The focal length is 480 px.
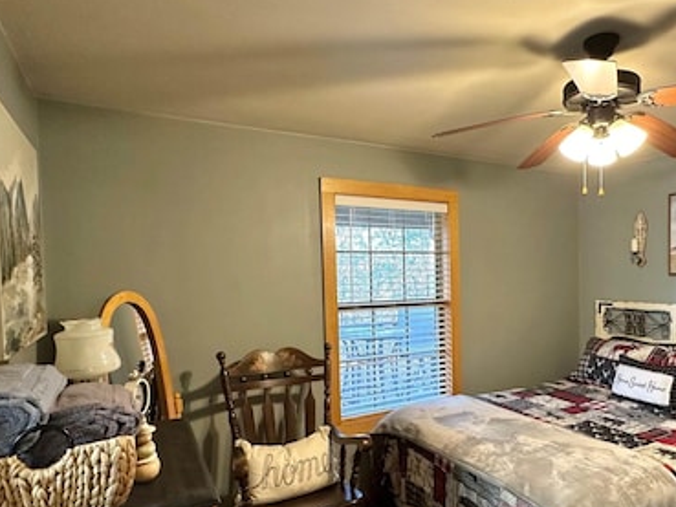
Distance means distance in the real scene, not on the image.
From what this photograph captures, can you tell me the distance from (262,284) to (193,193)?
61cm

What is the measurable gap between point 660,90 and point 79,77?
7.37 feet

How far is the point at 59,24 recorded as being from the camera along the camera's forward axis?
1.81 metres

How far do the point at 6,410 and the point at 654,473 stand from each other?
6.85 ft

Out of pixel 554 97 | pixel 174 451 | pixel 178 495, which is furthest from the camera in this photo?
pixel 554 97

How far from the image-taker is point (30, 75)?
7.34ft

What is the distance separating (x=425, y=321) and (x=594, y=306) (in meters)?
1.54

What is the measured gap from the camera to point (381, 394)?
124 inches

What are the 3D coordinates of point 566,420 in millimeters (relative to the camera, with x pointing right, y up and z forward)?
(1266, -921, 2397)

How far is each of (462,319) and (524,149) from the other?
1241mm

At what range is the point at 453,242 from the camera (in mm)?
3307

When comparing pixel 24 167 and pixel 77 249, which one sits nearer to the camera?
pixel 24 167

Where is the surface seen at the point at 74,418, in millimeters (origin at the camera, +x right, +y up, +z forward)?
(-537, -352, 1076)

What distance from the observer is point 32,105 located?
2.38 metres

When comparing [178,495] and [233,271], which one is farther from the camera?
[233,271]

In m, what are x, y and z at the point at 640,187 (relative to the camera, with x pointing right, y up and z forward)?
(2.27, 0.49, 3.33)

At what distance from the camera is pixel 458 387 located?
325 centimetres

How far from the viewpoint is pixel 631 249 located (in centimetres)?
337

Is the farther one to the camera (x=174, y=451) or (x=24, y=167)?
(x=24, y=167)

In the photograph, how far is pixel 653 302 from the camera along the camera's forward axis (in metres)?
3.17

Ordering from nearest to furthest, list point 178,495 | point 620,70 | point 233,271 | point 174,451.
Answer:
point 178,495 → point 174,451 → point 620,70 → point 233,271

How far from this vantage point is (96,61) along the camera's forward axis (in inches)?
82.1

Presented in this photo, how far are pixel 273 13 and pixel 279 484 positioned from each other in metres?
1.95
